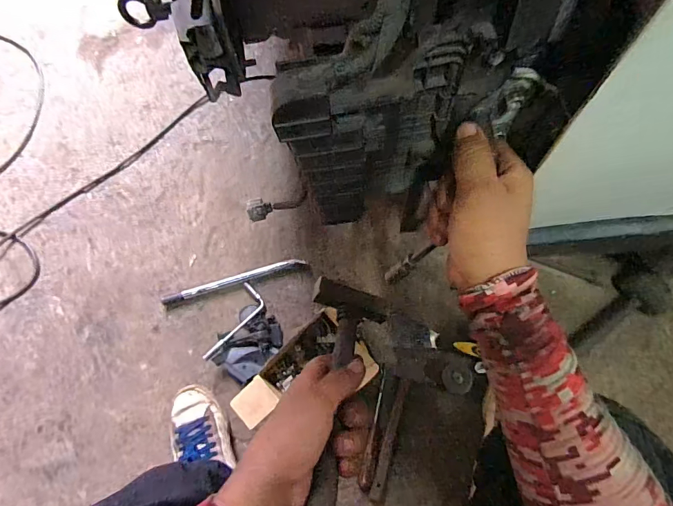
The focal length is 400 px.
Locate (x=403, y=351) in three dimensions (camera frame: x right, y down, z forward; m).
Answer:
(0.136, 0.199, 0.790)

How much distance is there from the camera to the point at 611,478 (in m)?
0.241

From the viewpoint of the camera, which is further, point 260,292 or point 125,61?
point 125,61

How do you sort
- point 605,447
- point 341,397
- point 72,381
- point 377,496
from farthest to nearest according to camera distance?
point 72,381 → point 377,496 → point 341,397 → point 605,447

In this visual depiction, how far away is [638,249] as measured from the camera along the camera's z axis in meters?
0.774

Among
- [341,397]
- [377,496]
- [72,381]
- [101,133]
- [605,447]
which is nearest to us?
[605,447]

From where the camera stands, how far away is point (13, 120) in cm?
104.1

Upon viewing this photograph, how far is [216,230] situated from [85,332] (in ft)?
1.101

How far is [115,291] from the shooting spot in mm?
876

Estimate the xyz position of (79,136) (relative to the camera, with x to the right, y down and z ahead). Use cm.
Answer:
(-61.8, -27.8, 101.6)

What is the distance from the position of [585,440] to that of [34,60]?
1412 millimetres

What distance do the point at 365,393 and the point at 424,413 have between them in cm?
12.0

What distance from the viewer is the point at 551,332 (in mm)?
254

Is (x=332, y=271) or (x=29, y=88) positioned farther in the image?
(x=29, y=88)

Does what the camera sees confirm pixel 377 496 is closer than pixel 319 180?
No

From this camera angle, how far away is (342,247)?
0.889 metres

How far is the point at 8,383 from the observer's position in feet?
2.720

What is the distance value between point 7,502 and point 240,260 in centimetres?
60.0

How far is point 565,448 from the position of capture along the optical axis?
0.249 metres

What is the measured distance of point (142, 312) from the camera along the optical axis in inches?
33.65

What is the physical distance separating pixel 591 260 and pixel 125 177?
1072 mm

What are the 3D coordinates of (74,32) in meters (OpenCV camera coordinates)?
(-0.701, -0.590, 1.143)

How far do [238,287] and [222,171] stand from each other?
28.9 cm
